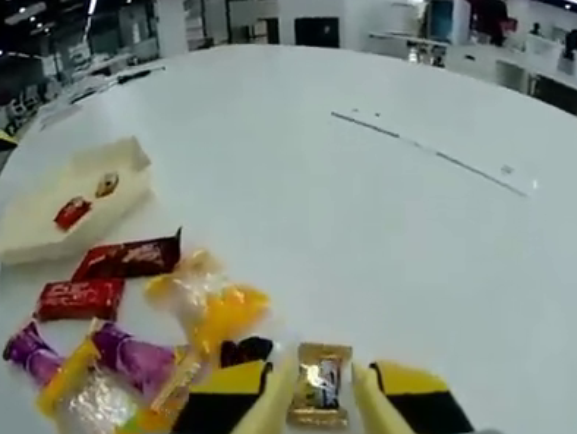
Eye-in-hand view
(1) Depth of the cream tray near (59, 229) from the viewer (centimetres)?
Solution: 25.1 cm
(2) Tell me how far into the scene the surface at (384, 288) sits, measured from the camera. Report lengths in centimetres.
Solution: 17.7 cm
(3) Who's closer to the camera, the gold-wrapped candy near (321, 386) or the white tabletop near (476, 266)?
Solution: The gold-wrapped candy
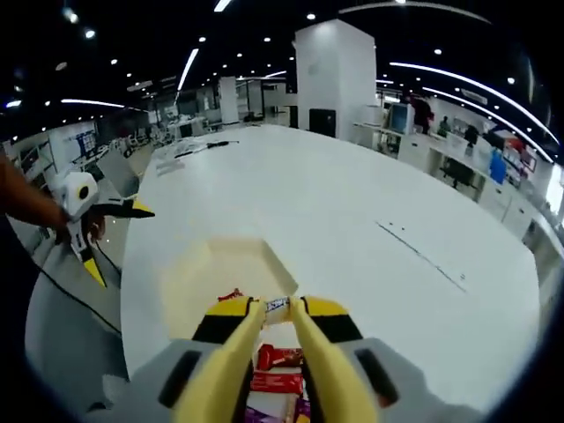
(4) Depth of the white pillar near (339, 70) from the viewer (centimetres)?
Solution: 199.5 cm
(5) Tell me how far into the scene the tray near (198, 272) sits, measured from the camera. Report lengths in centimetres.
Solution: 29.7 cm
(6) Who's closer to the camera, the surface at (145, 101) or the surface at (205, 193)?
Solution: The surface at (205, 193)
